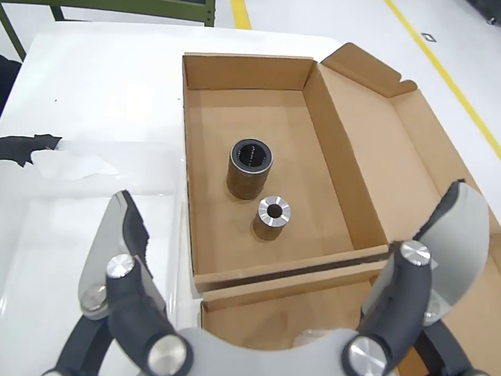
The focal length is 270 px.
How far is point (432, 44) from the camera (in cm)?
200.0
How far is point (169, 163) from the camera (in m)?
0.289
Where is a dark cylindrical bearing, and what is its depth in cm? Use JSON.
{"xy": [250, 157], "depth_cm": 33.0}
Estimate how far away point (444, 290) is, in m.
0.084
